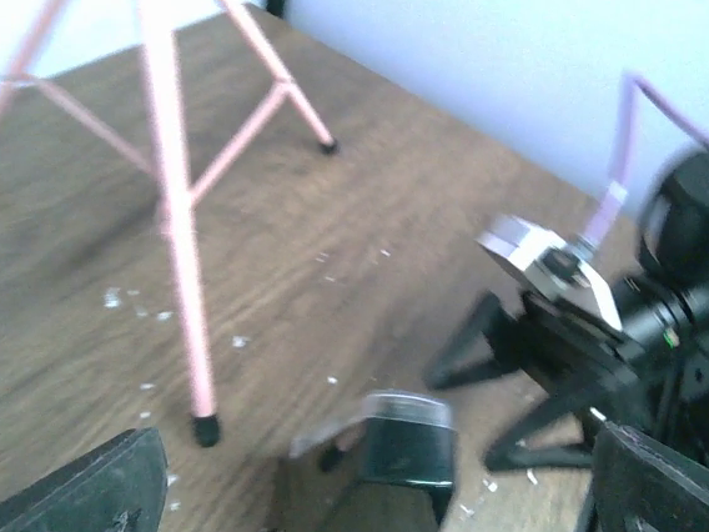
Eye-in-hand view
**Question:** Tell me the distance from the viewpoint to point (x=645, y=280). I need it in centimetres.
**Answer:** 30

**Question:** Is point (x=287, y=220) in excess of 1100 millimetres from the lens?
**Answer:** Nope

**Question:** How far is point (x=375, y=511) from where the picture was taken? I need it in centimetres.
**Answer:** 19

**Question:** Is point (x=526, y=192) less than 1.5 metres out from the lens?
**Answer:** Yep

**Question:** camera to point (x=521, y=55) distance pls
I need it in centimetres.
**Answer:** 64

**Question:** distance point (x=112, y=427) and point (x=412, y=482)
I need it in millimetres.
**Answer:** 268

